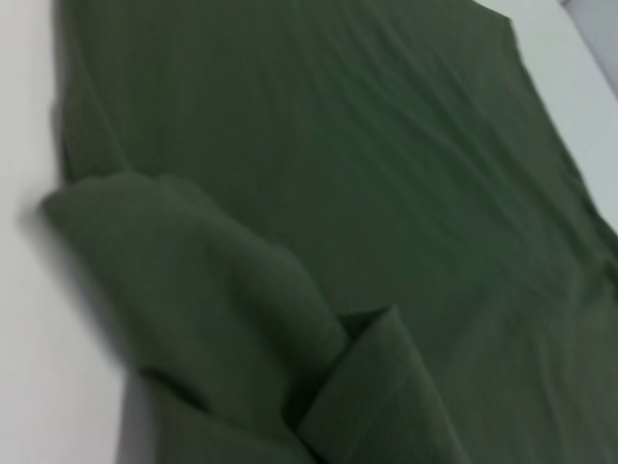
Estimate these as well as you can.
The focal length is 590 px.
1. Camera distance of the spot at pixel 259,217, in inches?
Roughly 10.3in.
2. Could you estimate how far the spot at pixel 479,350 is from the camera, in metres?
Roughly 0.316m.
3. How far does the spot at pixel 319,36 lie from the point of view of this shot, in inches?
Roughly 15.3in.
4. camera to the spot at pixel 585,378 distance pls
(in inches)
Roughly 14.7in.
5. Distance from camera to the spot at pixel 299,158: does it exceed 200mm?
Yes.
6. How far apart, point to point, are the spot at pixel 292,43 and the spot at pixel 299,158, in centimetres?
Roughly 9.5cm.
